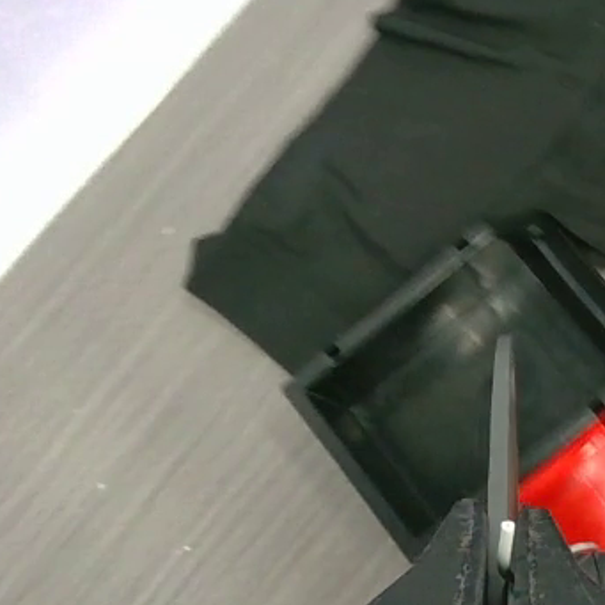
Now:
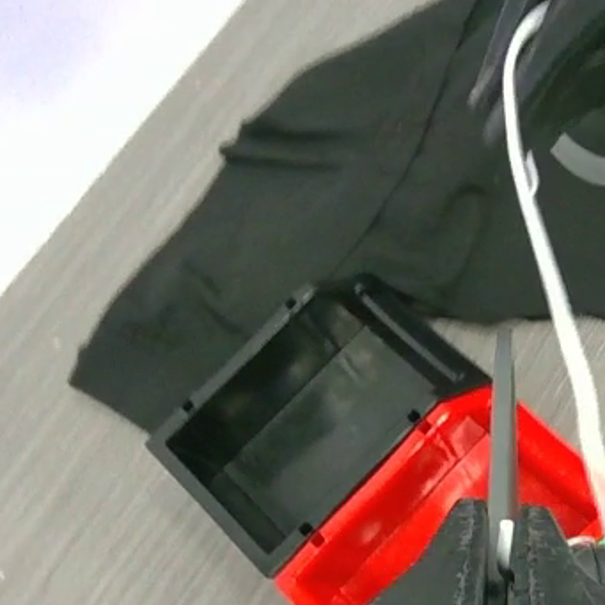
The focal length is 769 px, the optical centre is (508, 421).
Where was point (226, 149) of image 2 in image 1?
[379, 19]
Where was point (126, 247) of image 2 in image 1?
[253, 126]
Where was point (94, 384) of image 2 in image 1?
[213, 292]
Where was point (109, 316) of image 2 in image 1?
[235, 215]
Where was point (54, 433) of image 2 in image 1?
[162, 337]
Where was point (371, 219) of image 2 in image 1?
[551, 139]
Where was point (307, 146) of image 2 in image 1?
[480, 32]
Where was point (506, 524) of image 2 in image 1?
on the gripper
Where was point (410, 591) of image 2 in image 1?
on the gripper
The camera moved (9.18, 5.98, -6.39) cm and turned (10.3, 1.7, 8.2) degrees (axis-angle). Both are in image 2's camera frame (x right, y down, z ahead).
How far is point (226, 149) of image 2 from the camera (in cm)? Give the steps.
In image 1: (379, 19)
Lens distortion: small
With the camera's turn undone = (379, 19) rotated by (-10.3, -1.7, -8.2) degrees = (322, 201)
Disparity in x = 322 - 226 = 96 px
Pixels from centre = 322 - 508 = -186 px
Depth = (focal length * move right - pixels from centre * move ahead) / disparity = (769 * 9.18 - (-186) * (-6.39)) / 96 = (7059.42 - 1188.54) / 96 = 5870.88 / 96 = 61.2 cm
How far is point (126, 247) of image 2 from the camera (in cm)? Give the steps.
In image 1: (253, 126)
Lens distortion: small
With the camera's turn undone = (253, 126) rotated by (-10.3, -1.7, -8.2) degrees = (211, 312)
Disparity in x = 211 - 126 = 85 px
Pixels from centre = 211 - 508 = -297 px
Depth = (focal length * move right - pixels from centre * move ahead) / disparity = (769 * 9.18 - (-297) * (-6.39)) / 85 = (7059.42 - 1897.83) / 85 = 5161.59 / 85 = 60.7 cm
